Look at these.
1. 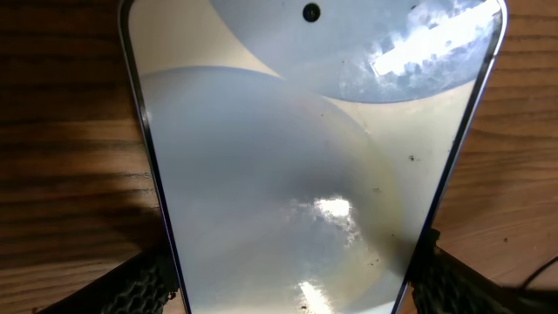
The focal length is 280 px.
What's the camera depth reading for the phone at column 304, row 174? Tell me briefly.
Maybe 0.081 metres.
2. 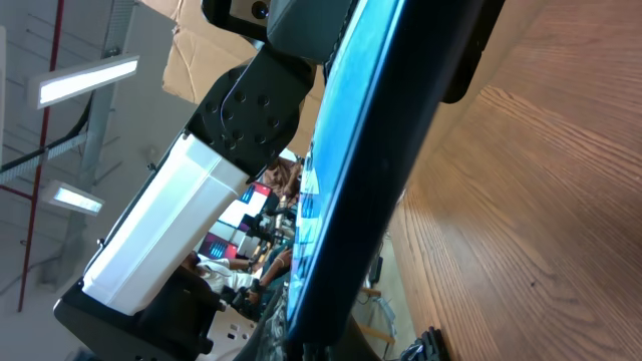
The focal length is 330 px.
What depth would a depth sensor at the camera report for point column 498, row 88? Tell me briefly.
Looks like 0.684 metres.
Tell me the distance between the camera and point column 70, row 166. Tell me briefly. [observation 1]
Roughly 0.070 metres.
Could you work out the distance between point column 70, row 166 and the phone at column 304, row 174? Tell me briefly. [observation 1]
Straight line: 0.061 metres.
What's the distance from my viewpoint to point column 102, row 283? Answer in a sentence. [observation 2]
I'd estimate 0.247 metres.
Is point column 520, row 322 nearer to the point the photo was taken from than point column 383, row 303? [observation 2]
yep
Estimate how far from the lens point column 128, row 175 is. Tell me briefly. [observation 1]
Around 0.078 metres.
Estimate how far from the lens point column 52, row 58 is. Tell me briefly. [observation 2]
Around 3.157 metres.
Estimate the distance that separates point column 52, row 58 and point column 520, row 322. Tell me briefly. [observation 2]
Approximately 4.195 metres.
